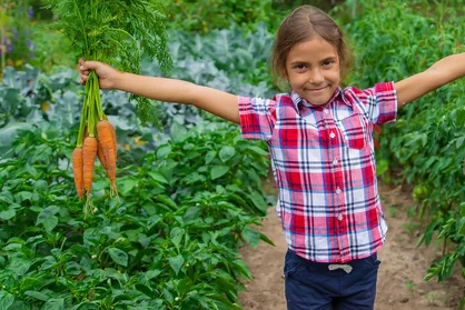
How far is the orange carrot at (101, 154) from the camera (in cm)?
282.6
